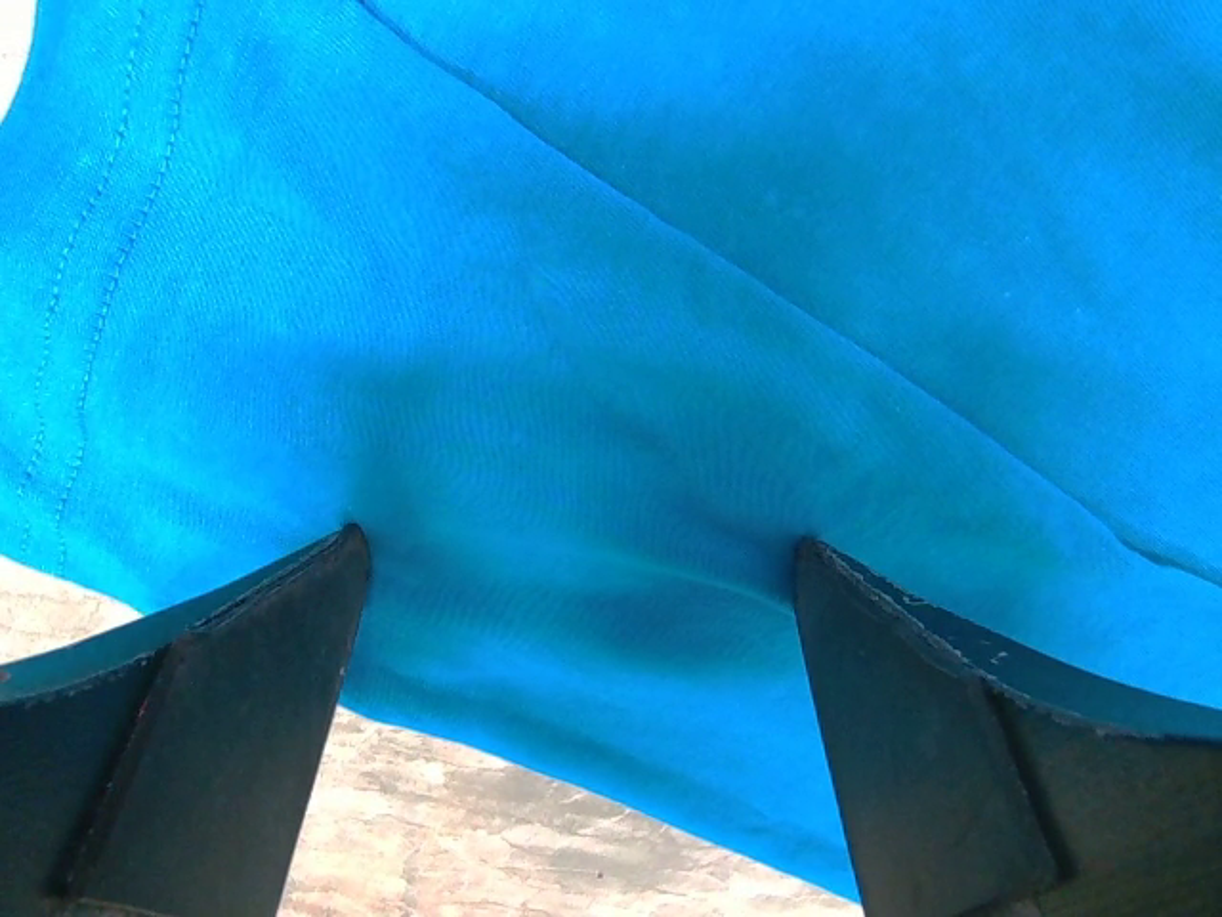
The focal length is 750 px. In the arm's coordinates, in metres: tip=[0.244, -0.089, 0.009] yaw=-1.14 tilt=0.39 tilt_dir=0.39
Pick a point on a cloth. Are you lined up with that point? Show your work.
Cloth: at (600, 300)
Going straight down, the gripper lands at: (578, 552)
Error right in the image ~ 0.005 m
Error up in the image ~ 0.051 m
Image right, in the arm's axes = (cos(yaw), sin(yaw)) = (cos(-1.14), sin(-1.14)) = (0.418, -0.909)
Image up, in the arm's axes = (-sin(yaw), cos(yaw)) = (0.909, 0.418)
Move = error right * image right + error up * image up = 0.005 * (0.418, -0.909) + 0.051 * (0.909, 0.418) = (0.048, 0.017) m
Target = tip + move = (0.244, -0.089) + (0.048, 0.017) = (0.292, -0.072) m
Distance to move = sqrt(0.048**2 + 0.017**2) = 0.051 m
Lined up (within 0.02 m)? 0.051 >= 0.02, so no
